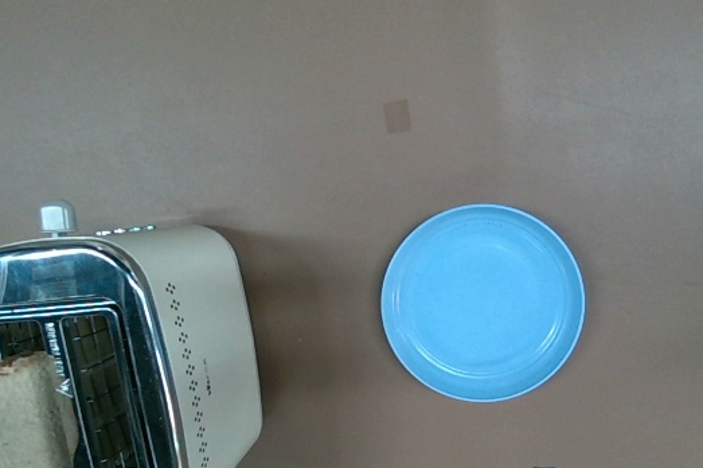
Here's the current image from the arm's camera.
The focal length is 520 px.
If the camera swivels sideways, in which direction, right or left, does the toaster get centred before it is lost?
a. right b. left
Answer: b
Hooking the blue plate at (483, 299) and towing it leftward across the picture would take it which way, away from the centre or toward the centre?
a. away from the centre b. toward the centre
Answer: b
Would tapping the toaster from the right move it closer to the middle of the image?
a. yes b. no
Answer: b
